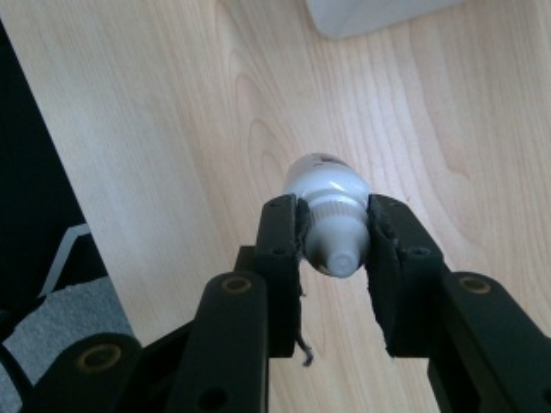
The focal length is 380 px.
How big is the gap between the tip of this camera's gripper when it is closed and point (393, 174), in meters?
0.152

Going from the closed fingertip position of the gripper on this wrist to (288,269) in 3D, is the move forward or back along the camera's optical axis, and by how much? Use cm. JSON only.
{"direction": "back", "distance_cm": 3.5}

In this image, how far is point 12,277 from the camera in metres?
0.362

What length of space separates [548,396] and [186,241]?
0.230 meters

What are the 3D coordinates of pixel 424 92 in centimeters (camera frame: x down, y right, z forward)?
(-7.5, 9.7, 23.7)

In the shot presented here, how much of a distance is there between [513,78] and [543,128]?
4.1cm

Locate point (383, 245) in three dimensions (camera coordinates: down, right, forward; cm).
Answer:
(0.9, 2.5, 8.6)

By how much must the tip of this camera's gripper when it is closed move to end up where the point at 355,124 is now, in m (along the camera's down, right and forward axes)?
(-0.060, 0.036, 0.130)

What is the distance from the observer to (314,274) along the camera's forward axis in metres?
0.260

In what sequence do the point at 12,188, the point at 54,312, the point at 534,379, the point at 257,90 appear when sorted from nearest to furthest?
the point at 534,379 → the point at 257,90 → the point at 12,188 → the point at 54,312

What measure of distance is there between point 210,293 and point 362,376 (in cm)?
24.5

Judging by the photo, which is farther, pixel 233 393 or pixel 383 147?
pixel 383 147

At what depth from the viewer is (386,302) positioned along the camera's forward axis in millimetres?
83

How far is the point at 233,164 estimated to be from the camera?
24.6 cm

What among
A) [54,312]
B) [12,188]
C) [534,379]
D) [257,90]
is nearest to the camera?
[534,379]

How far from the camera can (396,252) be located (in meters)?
0.077

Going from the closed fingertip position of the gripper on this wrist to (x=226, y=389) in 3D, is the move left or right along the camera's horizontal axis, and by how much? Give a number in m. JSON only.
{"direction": "left", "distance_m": 0.023}

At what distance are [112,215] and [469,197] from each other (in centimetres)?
24.1

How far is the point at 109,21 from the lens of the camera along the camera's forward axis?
0.231 metres

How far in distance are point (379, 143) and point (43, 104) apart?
0.698 feet

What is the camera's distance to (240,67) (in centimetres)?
23.6

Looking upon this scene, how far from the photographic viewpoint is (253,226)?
0.832ft

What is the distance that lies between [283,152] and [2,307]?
1.126 feet

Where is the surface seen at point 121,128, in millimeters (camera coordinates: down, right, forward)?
(-49, -96, 243)

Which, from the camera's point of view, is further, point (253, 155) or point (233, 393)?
point (253, 155)

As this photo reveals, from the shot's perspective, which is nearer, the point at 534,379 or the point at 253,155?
the point at 534,379

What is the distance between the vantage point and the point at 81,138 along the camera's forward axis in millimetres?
244
